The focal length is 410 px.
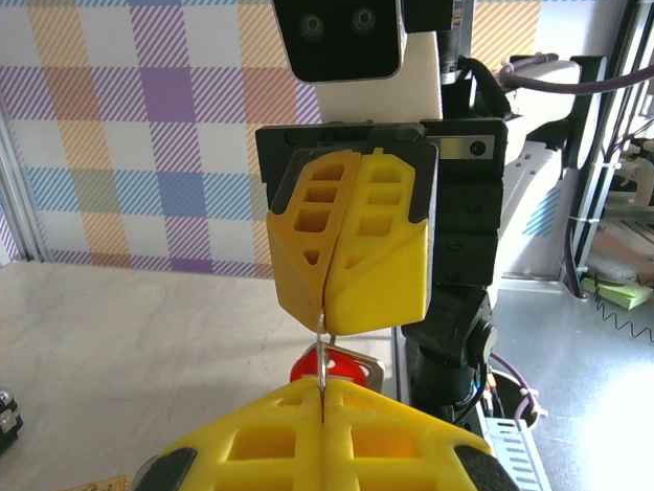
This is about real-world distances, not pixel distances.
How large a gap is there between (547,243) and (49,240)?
964 millimetres

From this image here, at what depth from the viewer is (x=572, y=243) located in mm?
676

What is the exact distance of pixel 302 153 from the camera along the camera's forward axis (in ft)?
0.496

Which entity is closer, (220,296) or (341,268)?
(341,268)

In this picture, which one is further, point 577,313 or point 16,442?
point 577,313

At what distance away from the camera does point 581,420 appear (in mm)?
444

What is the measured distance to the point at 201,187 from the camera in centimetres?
75.1

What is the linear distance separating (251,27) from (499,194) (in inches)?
23.39

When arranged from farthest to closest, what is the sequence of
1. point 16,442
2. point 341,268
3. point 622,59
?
point 622,59
point 16,442
point 341,268

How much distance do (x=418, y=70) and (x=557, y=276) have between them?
68.1 cm

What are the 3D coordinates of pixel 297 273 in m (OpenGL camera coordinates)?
(-0.008, -0.008, -0.112)

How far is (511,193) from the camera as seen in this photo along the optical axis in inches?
16.09

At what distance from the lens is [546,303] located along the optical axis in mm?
655

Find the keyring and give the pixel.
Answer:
(323, 353)

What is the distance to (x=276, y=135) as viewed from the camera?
0.548ft

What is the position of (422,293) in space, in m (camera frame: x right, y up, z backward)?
(0.027, -0.014, -0.118)

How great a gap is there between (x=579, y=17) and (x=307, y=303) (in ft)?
2.214

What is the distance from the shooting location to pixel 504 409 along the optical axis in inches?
18.26

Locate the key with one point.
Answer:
(341, 364)
